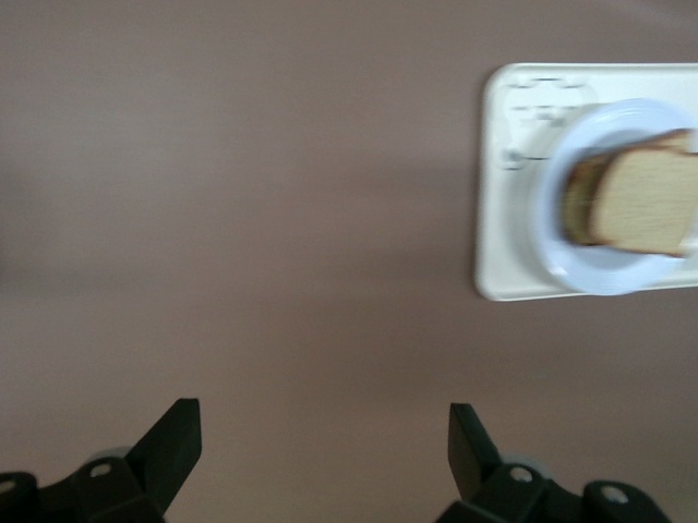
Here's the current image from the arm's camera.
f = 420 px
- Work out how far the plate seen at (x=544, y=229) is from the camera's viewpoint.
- about 0.502 meters
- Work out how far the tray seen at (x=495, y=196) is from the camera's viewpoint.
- about 0.484 meters
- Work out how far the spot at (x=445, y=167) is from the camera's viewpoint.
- about 0.470 meters
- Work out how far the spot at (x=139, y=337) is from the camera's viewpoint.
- about 0.468 meters
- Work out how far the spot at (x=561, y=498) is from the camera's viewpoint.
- about 0.104 meters
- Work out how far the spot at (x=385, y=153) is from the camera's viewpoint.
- about 0.457 meters
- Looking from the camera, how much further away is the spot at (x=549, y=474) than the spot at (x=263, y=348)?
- about 0.104 meters
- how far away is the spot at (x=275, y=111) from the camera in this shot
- about 0.431 meters
